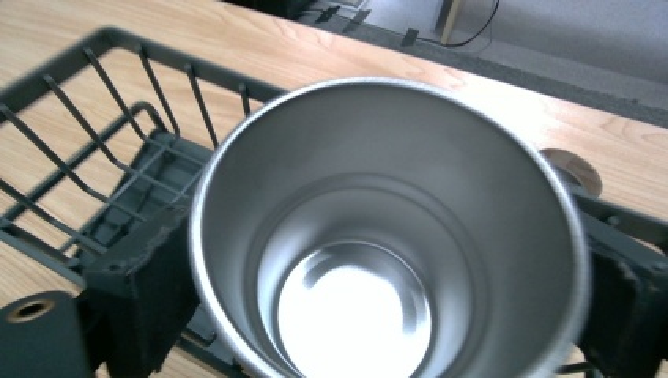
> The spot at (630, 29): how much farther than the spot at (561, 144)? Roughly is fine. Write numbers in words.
one thousand two hundred seventy-four millimetres
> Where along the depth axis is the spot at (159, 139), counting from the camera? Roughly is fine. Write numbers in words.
one hundred ninety-three millimetres
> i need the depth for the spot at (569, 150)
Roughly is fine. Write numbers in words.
two hundred fifty-five millimetres
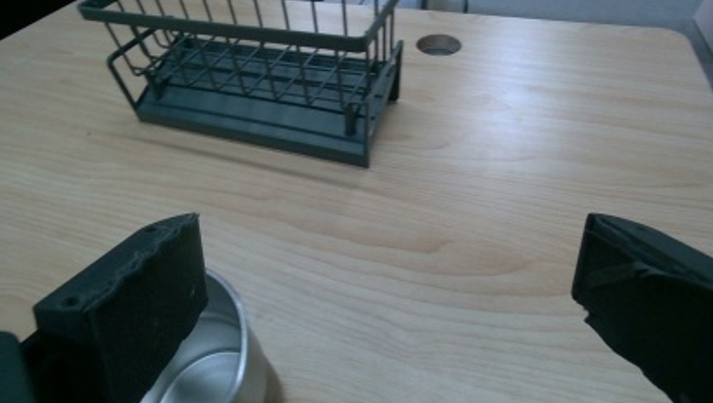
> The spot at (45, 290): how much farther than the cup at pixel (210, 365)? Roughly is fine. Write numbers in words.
forty-six millimetres
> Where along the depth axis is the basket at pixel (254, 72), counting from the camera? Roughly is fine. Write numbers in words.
three hundred forty-two millimetres
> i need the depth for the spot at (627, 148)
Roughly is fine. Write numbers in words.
two hundred ninety-five millimetres
